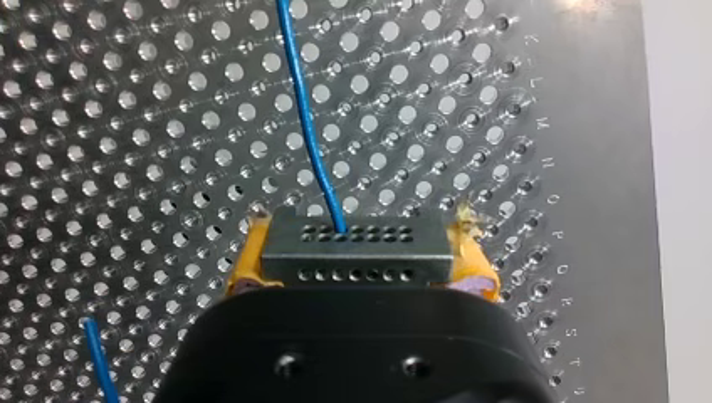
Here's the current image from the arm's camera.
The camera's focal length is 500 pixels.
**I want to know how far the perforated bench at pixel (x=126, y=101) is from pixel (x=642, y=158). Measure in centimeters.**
Best guess: 26.6 cm.

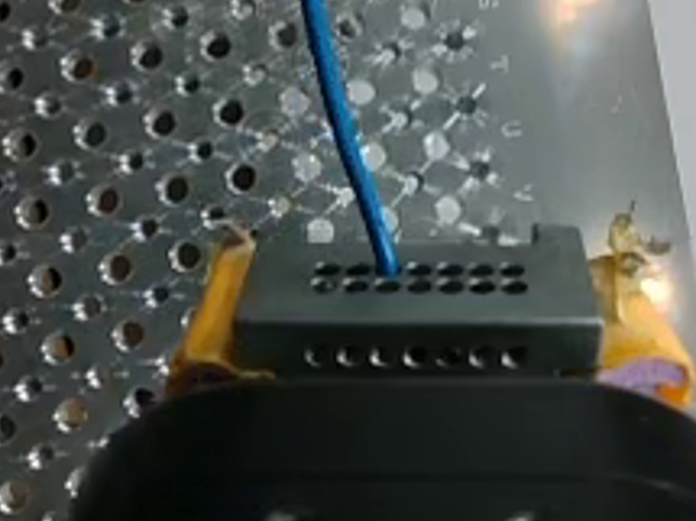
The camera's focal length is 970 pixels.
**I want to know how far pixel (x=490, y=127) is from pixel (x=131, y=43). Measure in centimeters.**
Best guess: 11.0 cm.

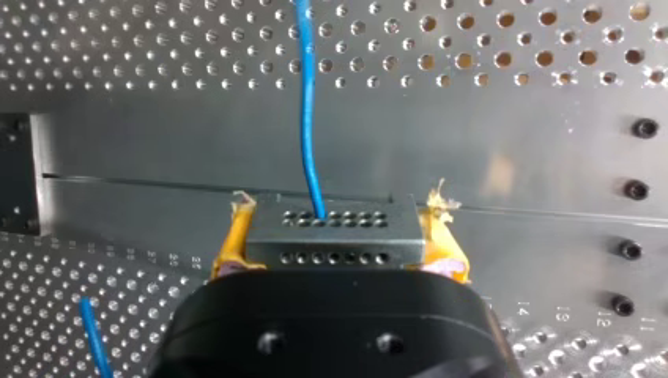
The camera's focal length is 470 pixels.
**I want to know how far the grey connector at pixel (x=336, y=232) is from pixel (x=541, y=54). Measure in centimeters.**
Best guess: 18.7 cm.

